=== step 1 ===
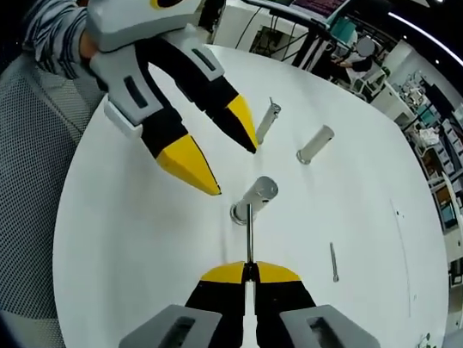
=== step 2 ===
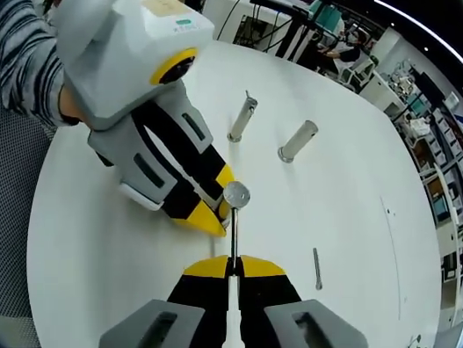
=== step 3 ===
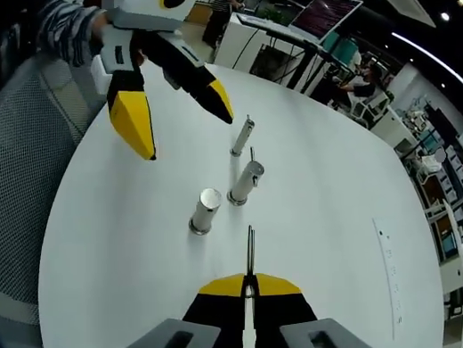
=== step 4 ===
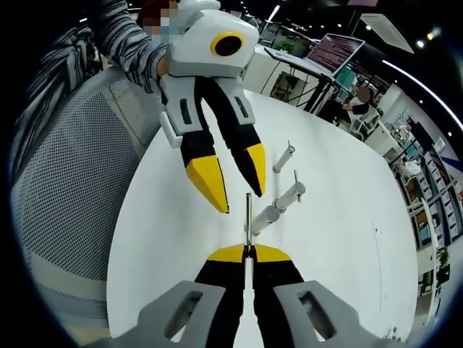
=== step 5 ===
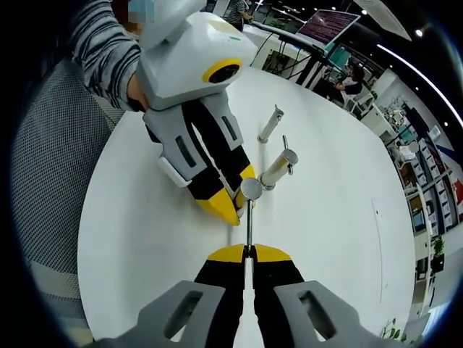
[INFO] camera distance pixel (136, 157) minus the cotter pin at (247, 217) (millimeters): 43
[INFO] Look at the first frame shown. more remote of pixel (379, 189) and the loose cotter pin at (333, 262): pixel (379, 189)
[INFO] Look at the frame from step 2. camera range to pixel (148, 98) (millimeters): 106
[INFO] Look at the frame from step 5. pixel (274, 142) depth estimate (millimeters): 257
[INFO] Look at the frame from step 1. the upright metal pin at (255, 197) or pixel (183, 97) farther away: pixel (183, 97)
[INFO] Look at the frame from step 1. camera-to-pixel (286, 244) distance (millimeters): 183
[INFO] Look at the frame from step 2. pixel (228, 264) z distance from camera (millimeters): 98
